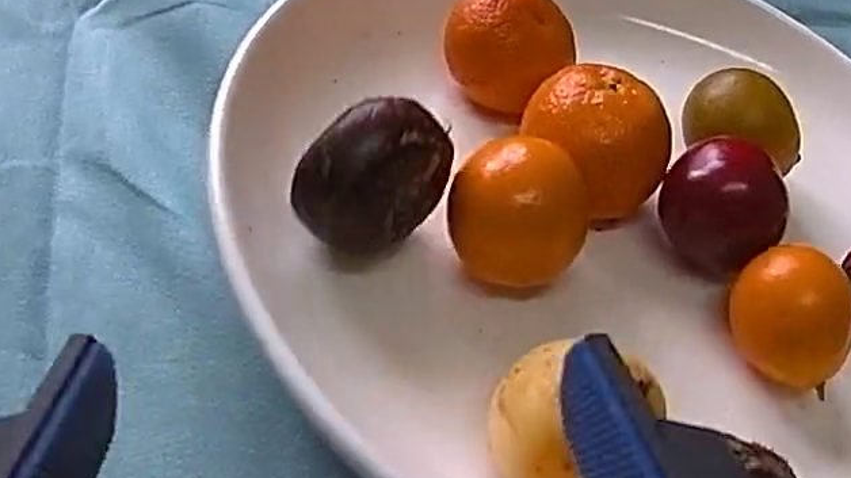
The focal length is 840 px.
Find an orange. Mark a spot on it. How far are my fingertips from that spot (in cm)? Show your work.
Where the fingertips would meet: pixel (331, 348), depth ≈ 13.1 cm
Orange: pixel (519, 211), depth ≈ 20.4 cm
Ahead = object depth − fingertip depth = 20.4 − 13.1 = 7.3 cm
Right of the fingertips ≈ 4.7 cm
Down from the fingertips ≈ -1.5 cm
Straight-line distance = √(ahead² + right² + down²) = √(7.3² + 4.7² + (-1.5)²) = 8.8 cm
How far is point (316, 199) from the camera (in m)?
0.20
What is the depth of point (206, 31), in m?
0.28
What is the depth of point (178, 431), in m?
0.18
